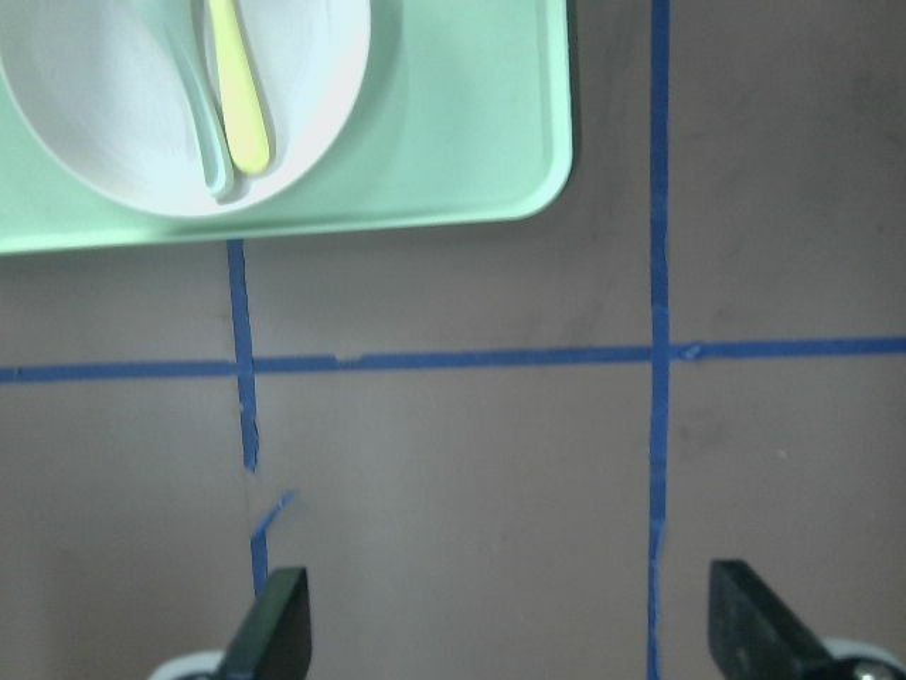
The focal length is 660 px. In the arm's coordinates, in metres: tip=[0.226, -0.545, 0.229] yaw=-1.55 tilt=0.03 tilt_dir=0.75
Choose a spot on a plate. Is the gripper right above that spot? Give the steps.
Plate: pixel (95, 88)
Where the gripper would land: (488, 409)
Offset right in the picture ≈ -0.213 m
Offset up in the picture ≈ 0.185 m
Picture right, in the arm's axes = (cos(yaw), sin(yaw)) = (cos(-1.55), sin(-1.55)) = (0.021, -1.000)
Picture up, in the arm's axes = (-sin(yaw), cos(yaw)) = (1.000, 0.021)
Move = offset right × picture right + offset up × picture up = -0.213 × (0.021, -1.000) + 0.185 × (1.000, 0.021) = (0.181, 0.217) m
New position = tip + move = (0.226, -0.545) + (0.181, 0.217) = (0.407, -0.328) m
Distance to move = √(0.181² + 0.217²) = 0.283 m
Lined up (within 0.02 m)? 0.283 ≥ 0.02, so no
